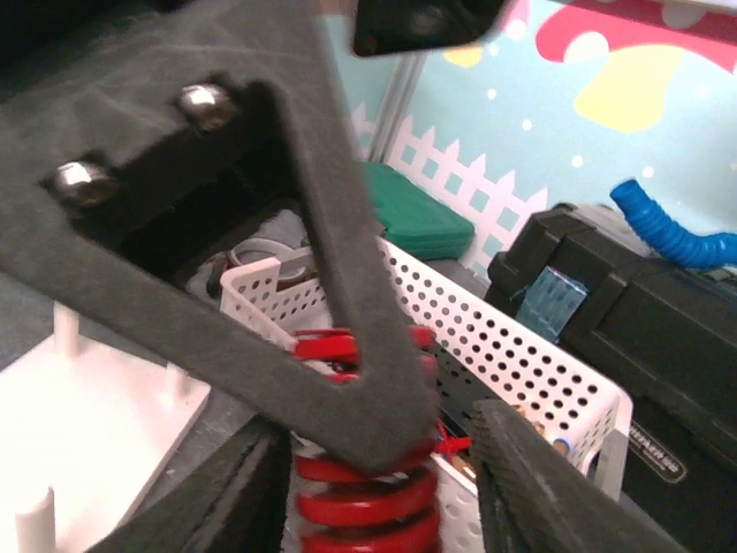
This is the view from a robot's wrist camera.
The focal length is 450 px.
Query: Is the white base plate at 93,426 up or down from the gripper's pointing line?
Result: It's down in the gripper's frame.
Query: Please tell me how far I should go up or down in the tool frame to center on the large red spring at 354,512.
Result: 0.2 cm down.
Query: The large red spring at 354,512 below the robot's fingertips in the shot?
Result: Yes.
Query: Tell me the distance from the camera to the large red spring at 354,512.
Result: Roughly 8.0 cm.
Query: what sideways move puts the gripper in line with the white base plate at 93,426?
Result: 17.6 cm to the left, approximately.
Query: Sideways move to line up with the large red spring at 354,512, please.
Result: My estimate is 0.3 cm to the left.
